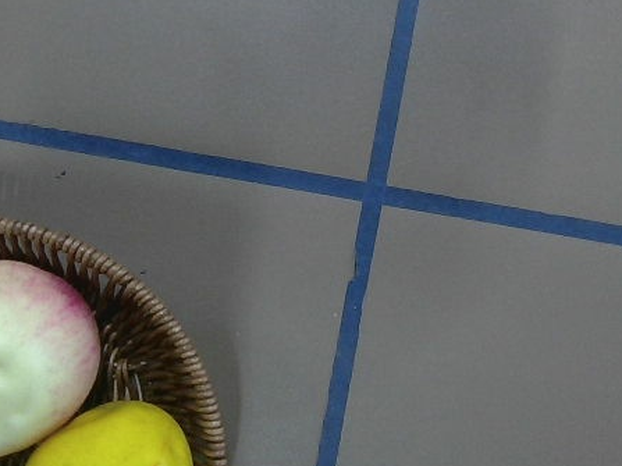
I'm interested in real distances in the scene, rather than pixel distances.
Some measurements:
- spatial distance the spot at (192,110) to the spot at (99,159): 5 cm
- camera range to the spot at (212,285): 33 cm
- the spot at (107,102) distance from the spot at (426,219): 17 cm
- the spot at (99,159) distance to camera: 33 cm
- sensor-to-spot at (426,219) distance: 33 cm
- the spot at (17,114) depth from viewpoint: 32 cm
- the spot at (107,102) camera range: 32 cm
